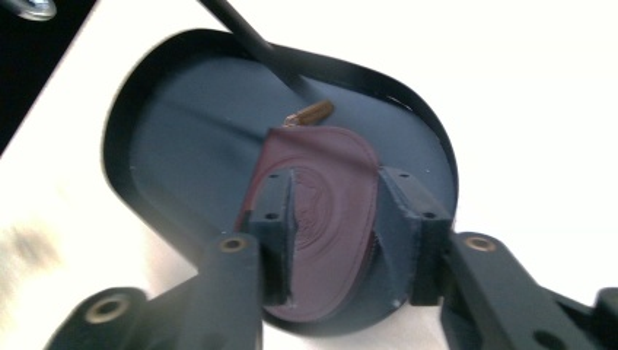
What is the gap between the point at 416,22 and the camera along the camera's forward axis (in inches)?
8.30

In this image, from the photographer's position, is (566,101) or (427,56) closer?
(566,101)

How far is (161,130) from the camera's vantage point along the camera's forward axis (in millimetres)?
291

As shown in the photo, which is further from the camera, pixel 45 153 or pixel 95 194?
pixel 45 153

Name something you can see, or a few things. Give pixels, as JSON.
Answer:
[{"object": "maroon pouch", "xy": [328, 212]}]

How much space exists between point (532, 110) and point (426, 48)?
7.3 centimetres

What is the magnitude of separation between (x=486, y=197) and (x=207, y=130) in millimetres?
209

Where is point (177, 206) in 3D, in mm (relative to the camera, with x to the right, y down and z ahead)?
(-105, 25, 254)

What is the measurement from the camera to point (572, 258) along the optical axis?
14.2 cm

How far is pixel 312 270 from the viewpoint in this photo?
17.5 centimetres

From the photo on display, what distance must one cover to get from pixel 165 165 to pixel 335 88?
0.163 meters

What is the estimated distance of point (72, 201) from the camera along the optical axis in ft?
1.055

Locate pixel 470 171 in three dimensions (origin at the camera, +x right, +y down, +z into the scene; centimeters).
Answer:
(8.8, -0.2, 17.1)

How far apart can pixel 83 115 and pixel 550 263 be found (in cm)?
44.1

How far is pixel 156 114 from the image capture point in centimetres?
30.0

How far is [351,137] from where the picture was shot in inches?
7.56

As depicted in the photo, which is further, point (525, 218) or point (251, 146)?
point (251, 146)

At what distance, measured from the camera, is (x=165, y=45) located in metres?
0.281
